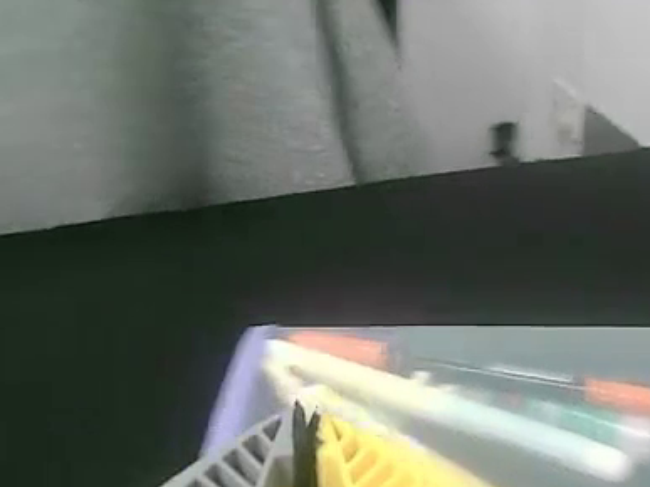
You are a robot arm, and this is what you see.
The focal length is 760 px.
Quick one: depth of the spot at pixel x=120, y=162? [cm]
About 48.6 cm.
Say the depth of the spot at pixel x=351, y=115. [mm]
Depth: 523 mm.
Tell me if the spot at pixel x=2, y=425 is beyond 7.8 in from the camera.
yes
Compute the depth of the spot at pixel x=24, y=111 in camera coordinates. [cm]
Looks like 45.7 cm.
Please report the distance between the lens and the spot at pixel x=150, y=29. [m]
Roughly 0.458 m.
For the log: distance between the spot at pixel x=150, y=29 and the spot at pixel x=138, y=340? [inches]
Looks like 7.6 in.
